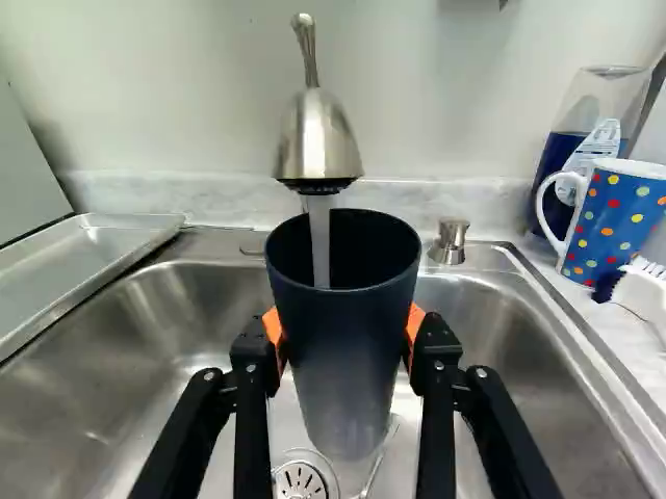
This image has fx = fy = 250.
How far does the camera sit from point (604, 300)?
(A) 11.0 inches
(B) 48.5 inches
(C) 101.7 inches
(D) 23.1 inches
(A)
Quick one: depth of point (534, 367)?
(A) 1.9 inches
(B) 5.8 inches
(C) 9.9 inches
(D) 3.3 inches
(C)
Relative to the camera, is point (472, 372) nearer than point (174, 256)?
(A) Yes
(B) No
(A)
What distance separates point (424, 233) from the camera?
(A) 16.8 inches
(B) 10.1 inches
(A)
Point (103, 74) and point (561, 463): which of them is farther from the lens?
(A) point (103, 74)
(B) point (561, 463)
(A)
